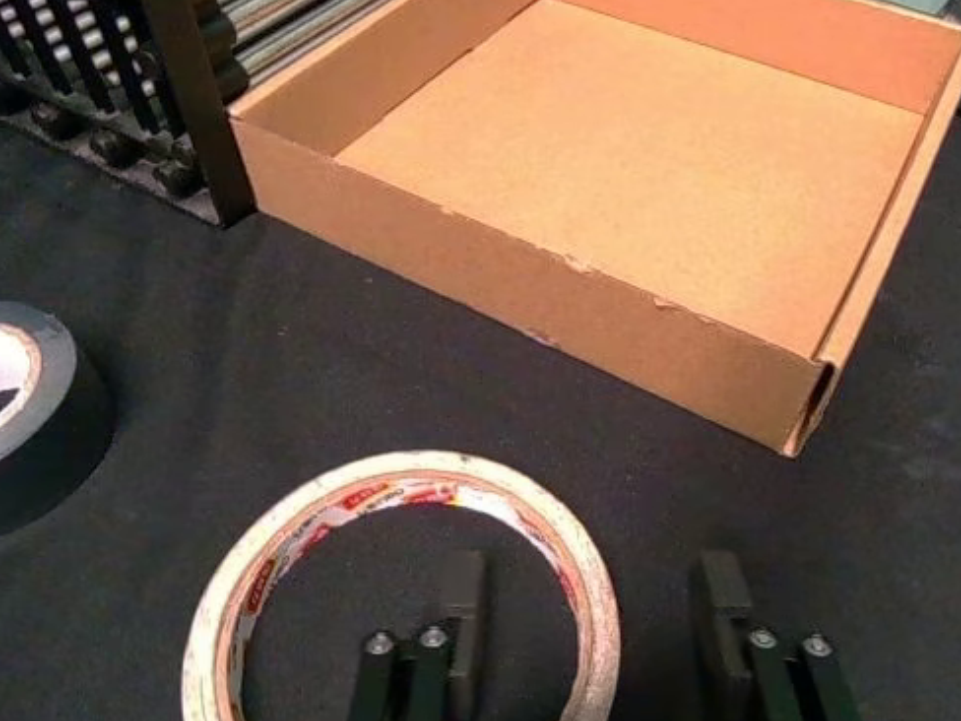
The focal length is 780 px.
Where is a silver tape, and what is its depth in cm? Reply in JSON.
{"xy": [50, 458], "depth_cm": 18.7}
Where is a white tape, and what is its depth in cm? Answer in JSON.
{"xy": [406, 473], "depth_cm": 19.5}
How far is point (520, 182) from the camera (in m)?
0.28
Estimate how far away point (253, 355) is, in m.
0.23
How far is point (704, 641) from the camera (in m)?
0.17
